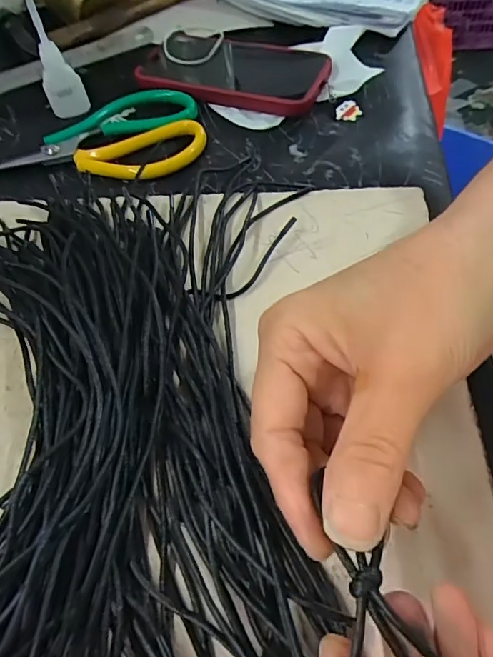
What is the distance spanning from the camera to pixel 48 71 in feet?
1.33

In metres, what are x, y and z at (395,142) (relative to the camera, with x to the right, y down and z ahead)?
(0.114, -0.142, 0.374)

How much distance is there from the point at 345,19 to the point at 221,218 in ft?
0.97

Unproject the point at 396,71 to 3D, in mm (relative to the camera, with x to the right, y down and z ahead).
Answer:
(132, -226, 429)

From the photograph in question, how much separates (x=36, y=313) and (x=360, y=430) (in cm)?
18.3

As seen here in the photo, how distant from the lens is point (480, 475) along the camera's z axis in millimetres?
215

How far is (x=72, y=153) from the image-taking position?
39.2 centimetres

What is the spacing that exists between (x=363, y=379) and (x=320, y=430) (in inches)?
1.43

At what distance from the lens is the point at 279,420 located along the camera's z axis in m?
0.16

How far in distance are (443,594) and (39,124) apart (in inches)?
17.74

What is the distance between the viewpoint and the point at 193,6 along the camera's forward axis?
1.669 ft

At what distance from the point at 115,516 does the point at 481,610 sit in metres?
0.15

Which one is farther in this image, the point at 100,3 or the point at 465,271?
the point at 100,3

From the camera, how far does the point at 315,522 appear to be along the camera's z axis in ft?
0.49

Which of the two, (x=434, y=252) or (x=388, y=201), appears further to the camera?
(x=388, y=201)

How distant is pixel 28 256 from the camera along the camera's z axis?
0.953ft

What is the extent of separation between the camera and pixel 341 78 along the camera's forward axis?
415 millimetres

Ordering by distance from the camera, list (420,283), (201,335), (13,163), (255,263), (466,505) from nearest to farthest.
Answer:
(420,283) → (466,505) → (201,335) → (255,263) → (13,163)

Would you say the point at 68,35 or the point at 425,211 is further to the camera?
the point at 68,35

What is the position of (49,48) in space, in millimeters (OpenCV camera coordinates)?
(-158, -226, 392)

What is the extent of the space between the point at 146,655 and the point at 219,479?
0.07 m

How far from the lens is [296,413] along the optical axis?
6.46 inches

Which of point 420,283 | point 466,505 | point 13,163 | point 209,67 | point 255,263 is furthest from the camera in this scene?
point 209,67
